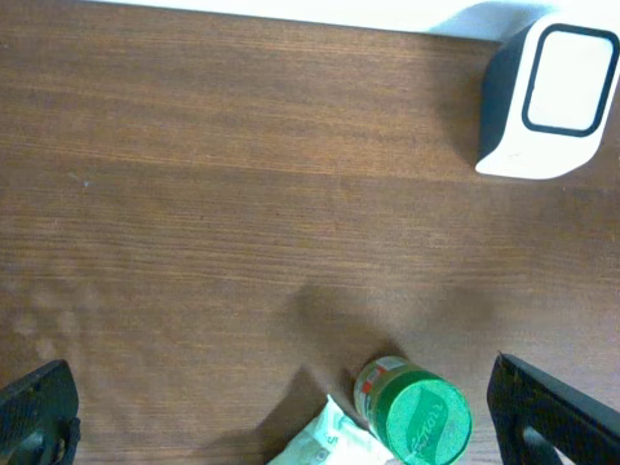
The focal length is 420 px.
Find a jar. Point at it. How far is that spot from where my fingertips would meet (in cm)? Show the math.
Where the fingertips would meet: at (279, 382), depth ≈ 9.5 cm
Jar: at (411, 406), depth ≈ 30.5 cm
Ahead = object depth − fingertip depth = 30.5 − 9.5 = 21.0 cm
Right of the fingertips ≈ 9.4 cm
Down from the fingertips ≈ 9.2 cm
Distance = √(ahead² + right² + down²) = √(21.0² + 9.4² + 9.2²) = 24.8 cm
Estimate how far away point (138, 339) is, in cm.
36.6
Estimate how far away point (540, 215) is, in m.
0.423
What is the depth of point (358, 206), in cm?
40.1
